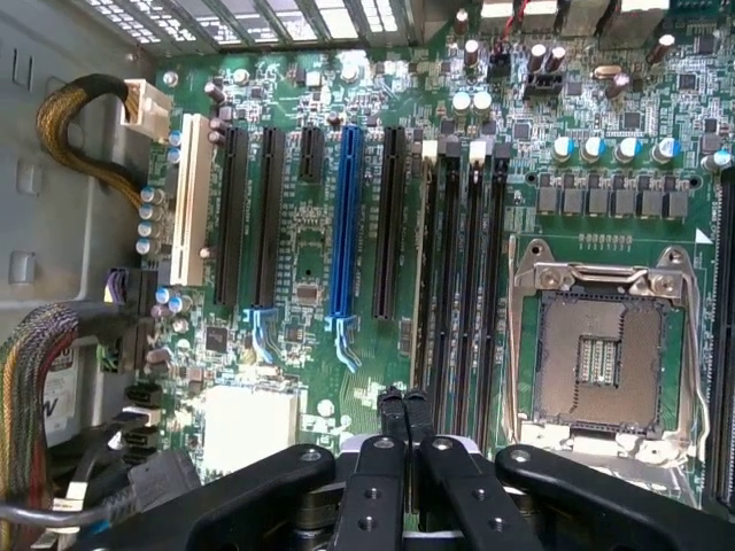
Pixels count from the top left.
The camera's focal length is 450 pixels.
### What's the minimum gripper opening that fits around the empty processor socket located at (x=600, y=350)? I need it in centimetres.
about 4.9 centimetres

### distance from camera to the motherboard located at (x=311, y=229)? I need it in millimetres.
about 226 millimetres

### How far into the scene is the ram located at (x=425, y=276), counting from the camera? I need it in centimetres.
about 21.0 centimetres

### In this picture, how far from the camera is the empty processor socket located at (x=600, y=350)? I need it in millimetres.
about 195 millimetres

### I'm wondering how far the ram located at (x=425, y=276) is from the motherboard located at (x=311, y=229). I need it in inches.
about 2.4 inches

